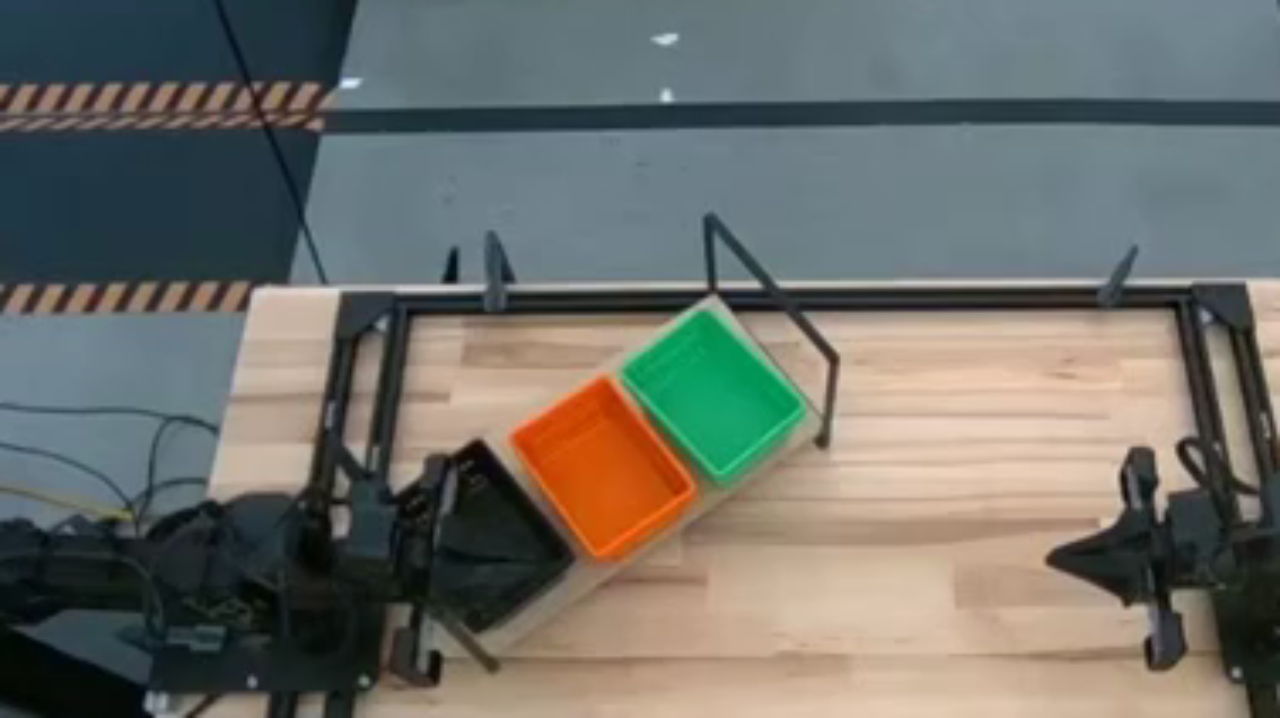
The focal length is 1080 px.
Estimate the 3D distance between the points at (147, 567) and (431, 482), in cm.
23.9
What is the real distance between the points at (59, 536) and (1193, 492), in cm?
90.1
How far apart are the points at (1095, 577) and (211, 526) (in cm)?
68.5
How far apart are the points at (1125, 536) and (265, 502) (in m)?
0.663
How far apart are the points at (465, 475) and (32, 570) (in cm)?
34.5
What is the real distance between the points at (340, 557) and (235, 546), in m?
0.084
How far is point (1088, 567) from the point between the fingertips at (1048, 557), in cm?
3.4
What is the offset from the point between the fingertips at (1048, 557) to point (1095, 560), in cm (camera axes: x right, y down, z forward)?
3.4, 0.1, -1.7
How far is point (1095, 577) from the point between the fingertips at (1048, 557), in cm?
4.2
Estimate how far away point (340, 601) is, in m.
0.847
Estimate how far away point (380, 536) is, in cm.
78.7
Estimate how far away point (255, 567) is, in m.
0.779
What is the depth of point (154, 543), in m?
0.869
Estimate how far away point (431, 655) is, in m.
0.850
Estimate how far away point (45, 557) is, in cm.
86.2
